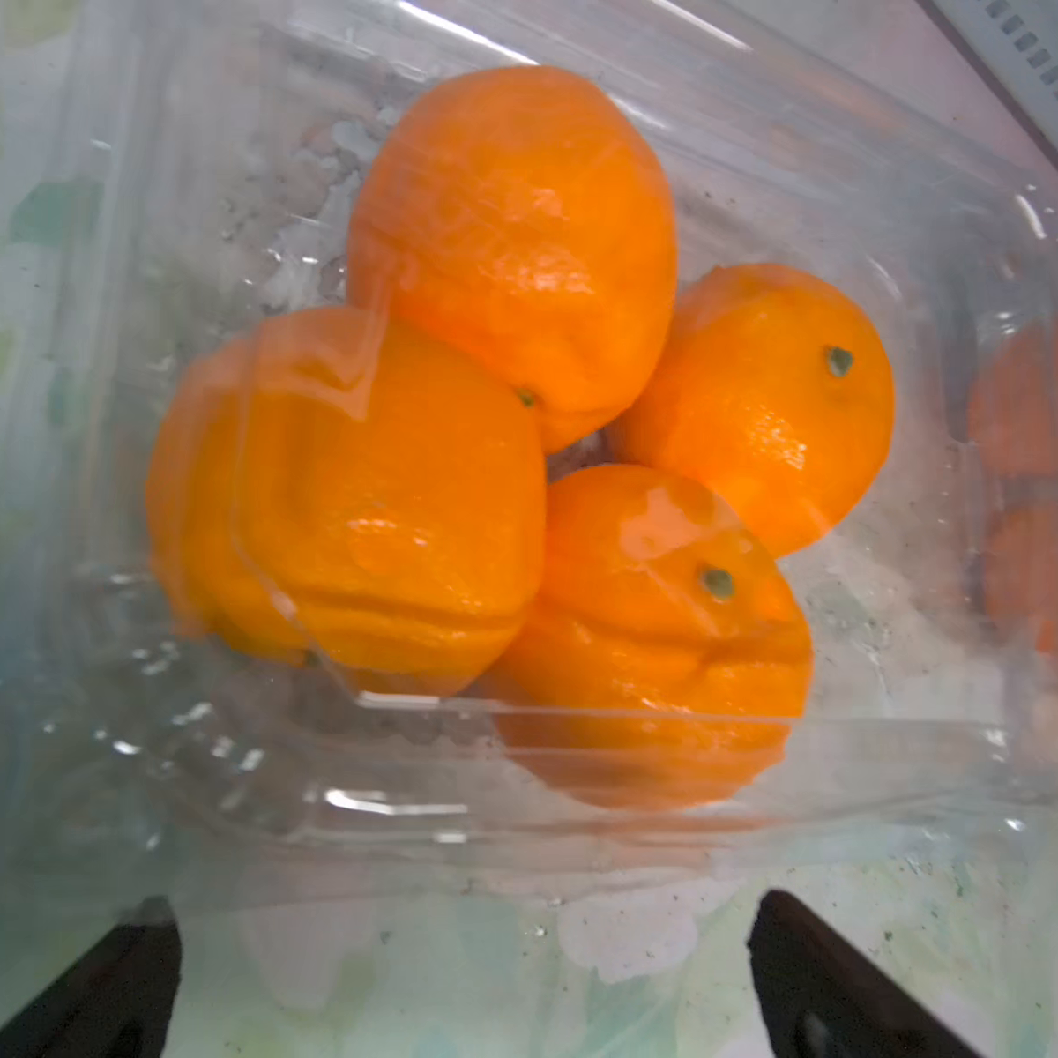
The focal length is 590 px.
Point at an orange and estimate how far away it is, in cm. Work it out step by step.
Location: (511, 222)
Endpoints: (391, 132), (664, 338)
Apparent size = sqrt((664 - 391)^2 + (338 - 132)^2) = 342 px
Real size: about 7.1 cm
Depth = focal length * real size / apparent size = 590 * 7.1 / 342 = 12.2 cm
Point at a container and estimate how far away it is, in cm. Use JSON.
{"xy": [234, 233], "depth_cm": 15.6}
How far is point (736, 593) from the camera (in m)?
0.129
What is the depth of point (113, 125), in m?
0.148
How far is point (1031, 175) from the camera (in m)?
0.293
